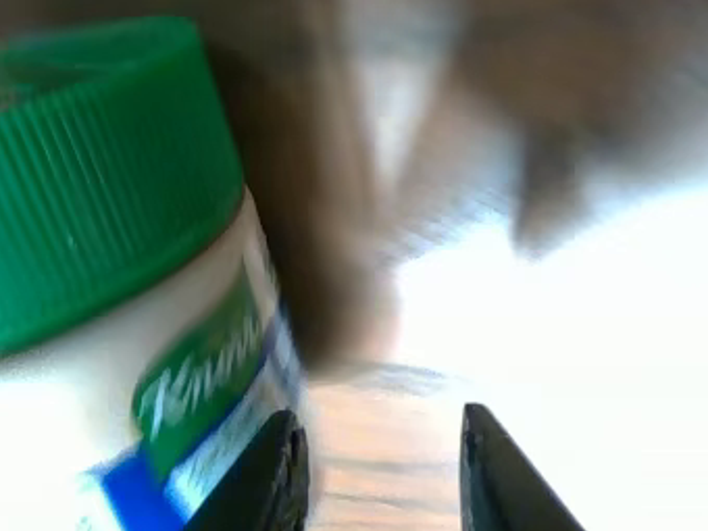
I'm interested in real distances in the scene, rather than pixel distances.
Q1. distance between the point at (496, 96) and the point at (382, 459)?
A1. 8.6cm

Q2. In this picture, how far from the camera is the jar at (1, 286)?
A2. 7.8cm

